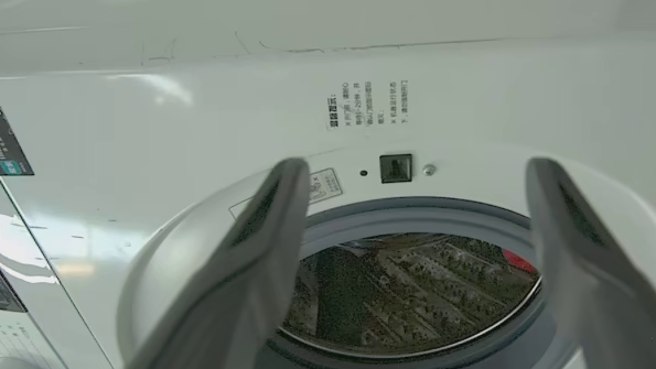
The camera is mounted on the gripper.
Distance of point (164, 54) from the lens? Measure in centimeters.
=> 30.7 cm
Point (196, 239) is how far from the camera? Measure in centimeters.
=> 40.4 cm
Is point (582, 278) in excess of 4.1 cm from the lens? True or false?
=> true
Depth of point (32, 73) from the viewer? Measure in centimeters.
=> 31.0 cm
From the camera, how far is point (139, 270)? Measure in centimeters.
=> 42.2 cm
